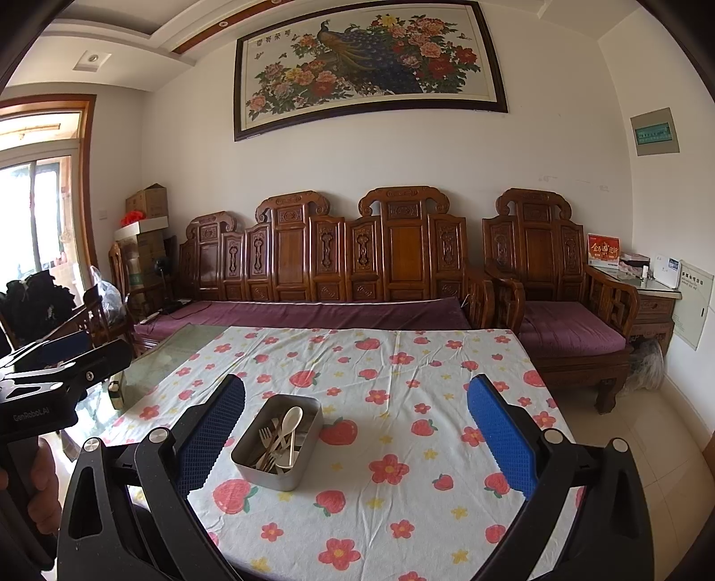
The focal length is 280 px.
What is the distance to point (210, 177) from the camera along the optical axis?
1704 mm

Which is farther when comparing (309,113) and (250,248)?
(250,248)

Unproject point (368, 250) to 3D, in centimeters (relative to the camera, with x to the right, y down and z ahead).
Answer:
(7.1, -28.9, 155.3)

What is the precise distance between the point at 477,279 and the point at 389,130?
100.6 cm

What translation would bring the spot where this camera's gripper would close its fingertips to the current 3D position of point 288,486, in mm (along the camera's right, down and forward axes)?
(-111, 264, 238)

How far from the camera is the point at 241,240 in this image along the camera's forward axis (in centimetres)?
174.0

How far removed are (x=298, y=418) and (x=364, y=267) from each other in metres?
1.154

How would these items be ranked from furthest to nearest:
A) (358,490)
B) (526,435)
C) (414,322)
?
(414,322)
(358,490)
(526,435)

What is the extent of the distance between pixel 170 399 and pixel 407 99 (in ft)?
5.881

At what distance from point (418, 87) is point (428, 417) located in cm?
167.0

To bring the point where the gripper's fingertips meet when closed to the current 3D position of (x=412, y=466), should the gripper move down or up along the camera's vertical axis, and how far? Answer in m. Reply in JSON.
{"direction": "down", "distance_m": 0.251}

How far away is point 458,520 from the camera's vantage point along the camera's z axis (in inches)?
11.50

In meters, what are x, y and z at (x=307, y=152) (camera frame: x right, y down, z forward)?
(-0.302, -0.929, 1.521)

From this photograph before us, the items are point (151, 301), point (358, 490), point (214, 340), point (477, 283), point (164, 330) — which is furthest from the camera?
point (151, 301)

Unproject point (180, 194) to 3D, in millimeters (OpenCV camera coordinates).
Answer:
(-1437, -881, 1801)

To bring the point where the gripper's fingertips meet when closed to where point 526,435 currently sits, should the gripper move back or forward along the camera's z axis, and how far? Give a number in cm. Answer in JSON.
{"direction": "back", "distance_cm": 6.0}

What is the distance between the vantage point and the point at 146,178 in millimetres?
1829

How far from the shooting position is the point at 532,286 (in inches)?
52.52

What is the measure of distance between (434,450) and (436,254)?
1192mm

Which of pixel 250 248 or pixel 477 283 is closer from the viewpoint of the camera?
pixel 477 283

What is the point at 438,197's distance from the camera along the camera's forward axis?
140.8cm

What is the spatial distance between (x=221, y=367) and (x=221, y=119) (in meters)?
1.837

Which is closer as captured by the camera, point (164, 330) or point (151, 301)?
point (164, 330)

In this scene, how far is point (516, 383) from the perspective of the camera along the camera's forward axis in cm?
58.2

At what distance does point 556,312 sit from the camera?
1122 mm

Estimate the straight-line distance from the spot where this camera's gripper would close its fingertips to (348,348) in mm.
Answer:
722

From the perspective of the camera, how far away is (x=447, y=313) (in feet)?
4.178
